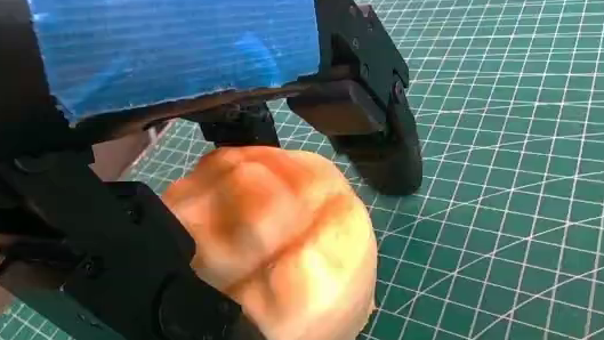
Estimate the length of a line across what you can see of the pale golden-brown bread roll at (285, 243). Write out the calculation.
Physical size ≈ 6.8 cm
Edge pixels: (211, 152), (358, 332)
Size in the image = √((358 - 211)² + (332 - 152)²) = 232 px
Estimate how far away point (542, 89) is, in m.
0.19
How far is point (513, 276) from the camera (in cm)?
13.8
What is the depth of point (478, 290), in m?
0.14
